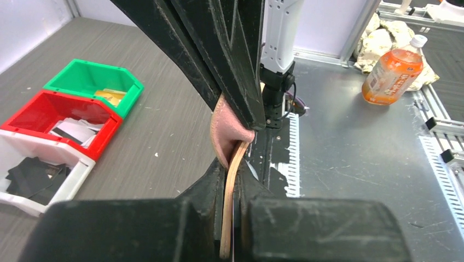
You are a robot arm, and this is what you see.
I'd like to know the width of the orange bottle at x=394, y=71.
0.109 metres.
